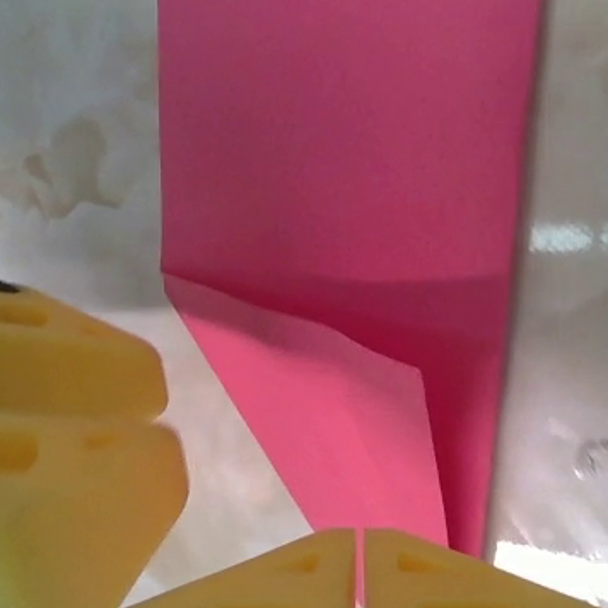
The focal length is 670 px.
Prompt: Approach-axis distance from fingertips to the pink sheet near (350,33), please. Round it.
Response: Roughly 8 centimetres.

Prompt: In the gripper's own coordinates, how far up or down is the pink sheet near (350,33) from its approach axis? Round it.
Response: 6 centimetres up.

